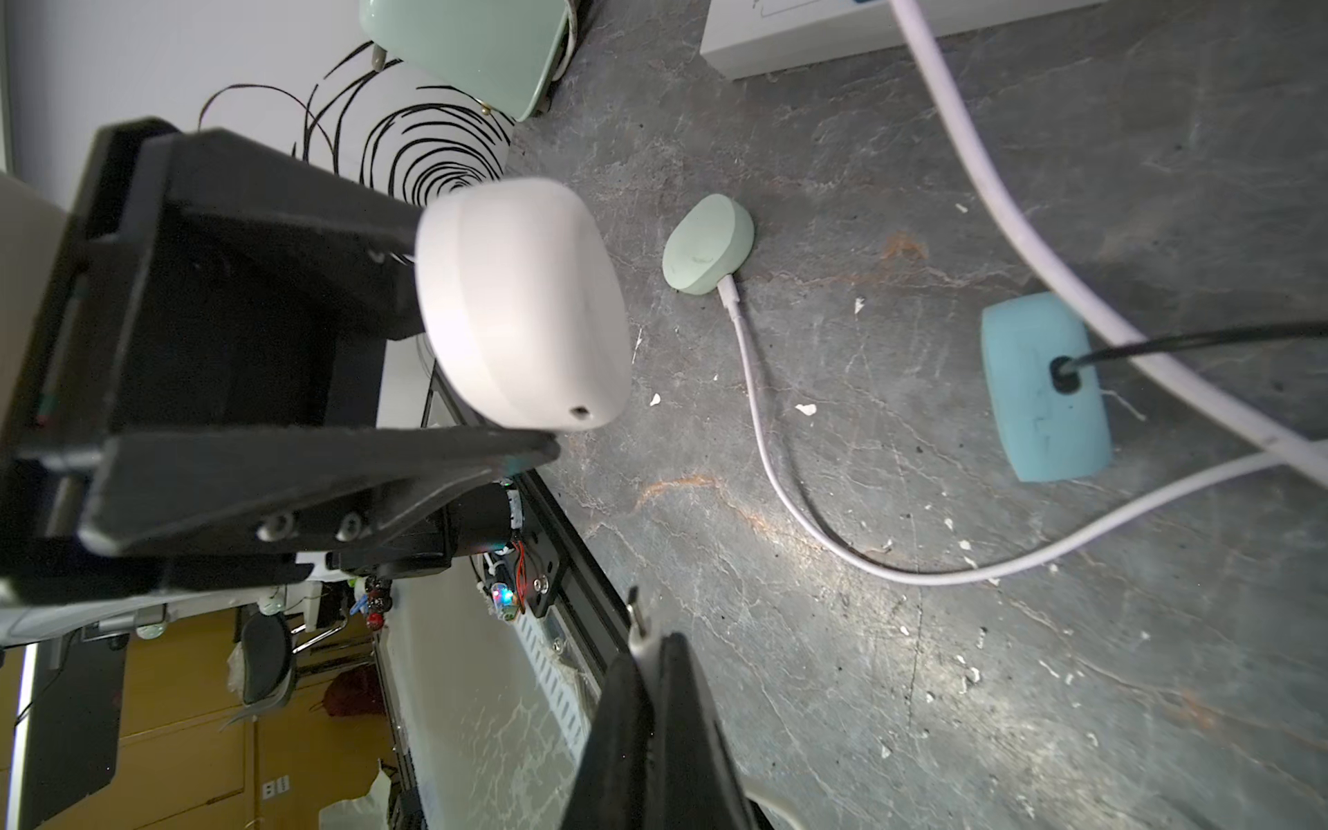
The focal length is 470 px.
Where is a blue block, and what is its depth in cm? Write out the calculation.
Position in the image: (1046, 387)
Opposite edges: (1028, 295), (1062, 481)
Apparent span = sqrt((1062 - 1028)^2 + (481 - 295)^2) = 189 px
True span: about 6.4 cm
Distance from the camera = focal length * true span / apparent span = 470 * 6.4 / 189 = 15.9 cm
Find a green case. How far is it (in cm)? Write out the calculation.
Position in the image: (708, 244)
Opposite edges: (680, 222), (735, 272)
Apparent span = sqrt((735 - 680)^2 + (272 - 222)^2) = 74 px
True span: about 4.8 cm
Distance from the camera = focal length * true span / apparent span = 470 * 4.8 / 74 = 30.5 cm
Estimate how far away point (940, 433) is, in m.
0.21
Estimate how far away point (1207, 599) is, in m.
0.15
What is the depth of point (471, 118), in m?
0.55
